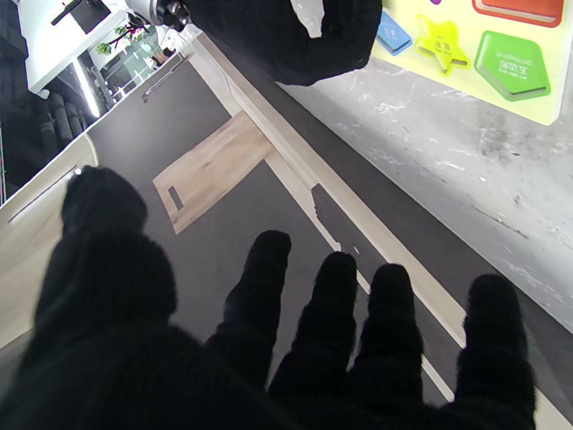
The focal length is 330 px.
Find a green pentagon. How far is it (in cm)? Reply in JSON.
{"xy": [513, 64], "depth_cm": 19.0}
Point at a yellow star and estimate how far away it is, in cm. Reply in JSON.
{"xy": [442, 49], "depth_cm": 23.0}
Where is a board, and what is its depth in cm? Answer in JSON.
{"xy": [544, 110], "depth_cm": 19.5}
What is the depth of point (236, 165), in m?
0.781
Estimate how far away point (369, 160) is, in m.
0.620
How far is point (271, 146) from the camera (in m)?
0.755
